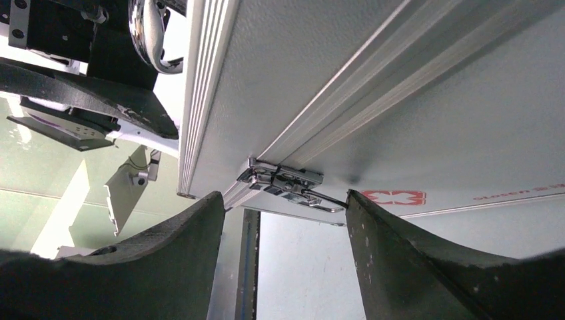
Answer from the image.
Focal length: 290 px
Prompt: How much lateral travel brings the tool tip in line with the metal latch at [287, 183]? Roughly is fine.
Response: right 2 millimetres

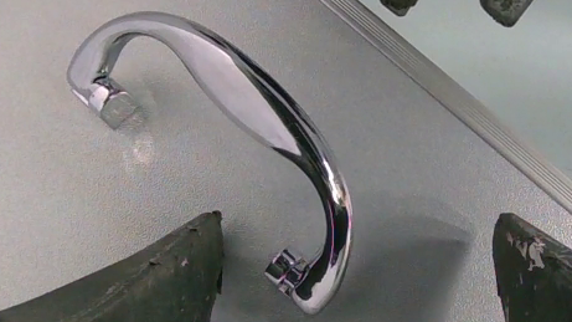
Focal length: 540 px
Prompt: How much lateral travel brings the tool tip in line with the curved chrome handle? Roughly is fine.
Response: left 25 millimetres

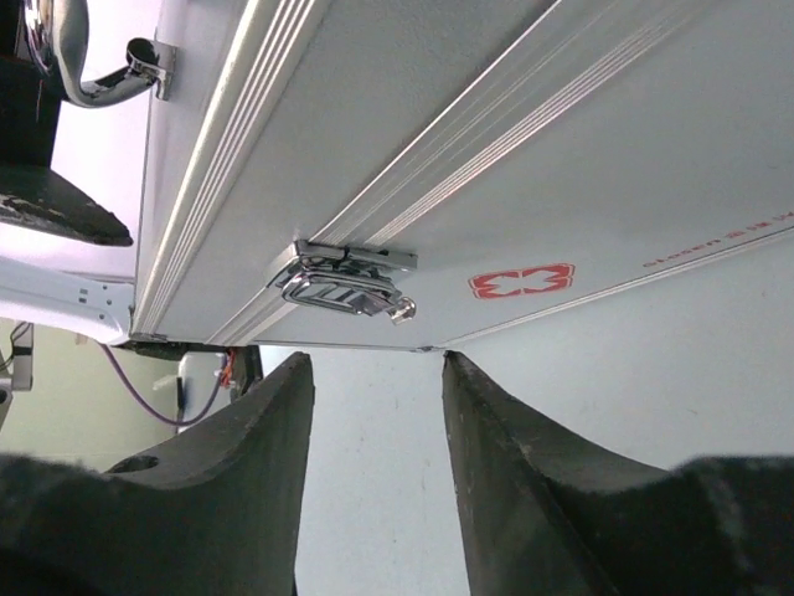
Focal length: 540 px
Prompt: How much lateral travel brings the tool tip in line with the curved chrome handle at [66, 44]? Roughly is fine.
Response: left 78 millimetres

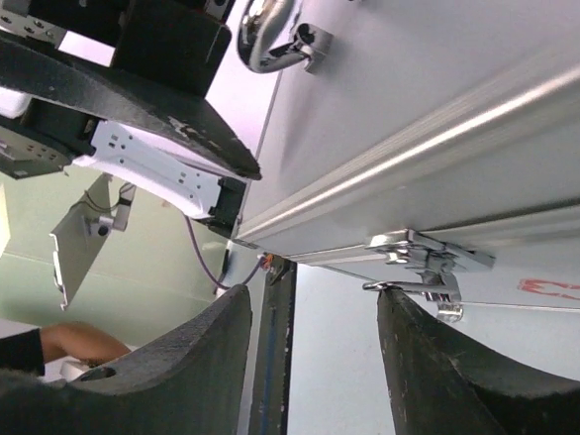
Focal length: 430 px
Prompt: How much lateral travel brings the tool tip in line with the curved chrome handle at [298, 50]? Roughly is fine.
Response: left 7 millimetres

